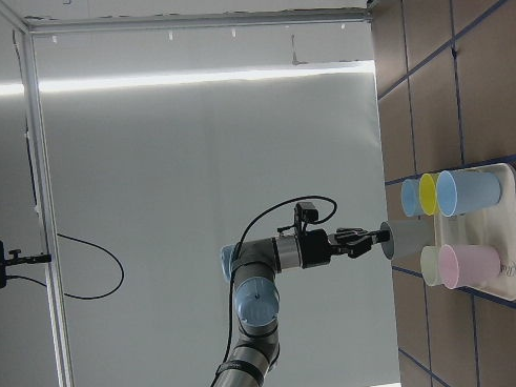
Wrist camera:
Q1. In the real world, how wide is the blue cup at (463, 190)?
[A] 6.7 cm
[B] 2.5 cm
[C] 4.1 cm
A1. A

